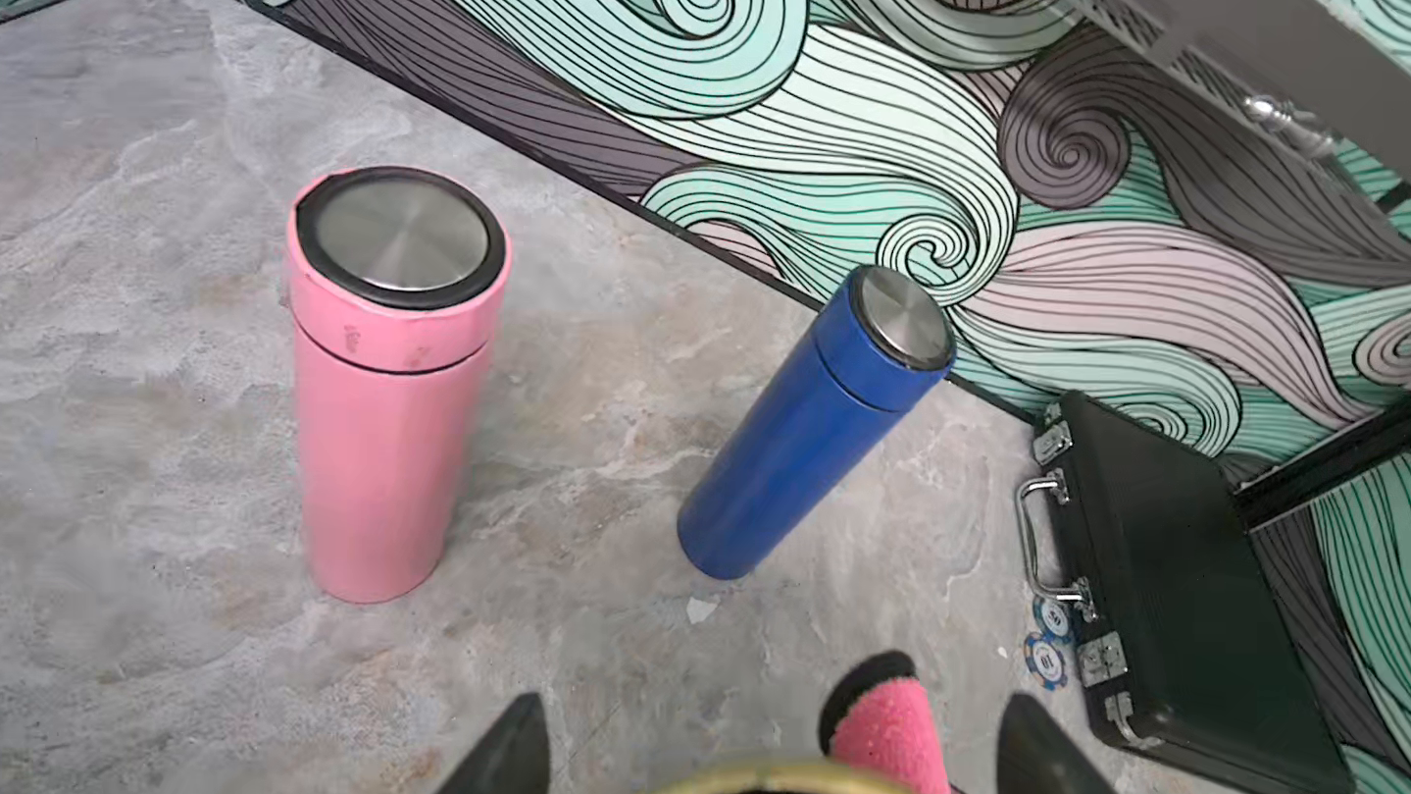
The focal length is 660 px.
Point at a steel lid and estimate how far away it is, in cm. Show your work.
Pixel: (894, 304)
Edges: (865, 269), (939, 367)
Size in pixels = √((939 - 865)² + (367 - 269)²) = 123 px
Physical size ≈ 5.5 cm
Depth = focal length · physical size / size in pixels = 660 · 5.5 / 123 = 29.5 cm
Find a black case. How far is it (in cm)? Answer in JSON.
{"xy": [1188, 668], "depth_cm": 49.6}
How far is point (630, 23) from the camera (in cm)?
55.8
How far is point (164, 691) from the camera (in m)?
0.288
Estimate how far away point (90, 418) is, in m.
0.335
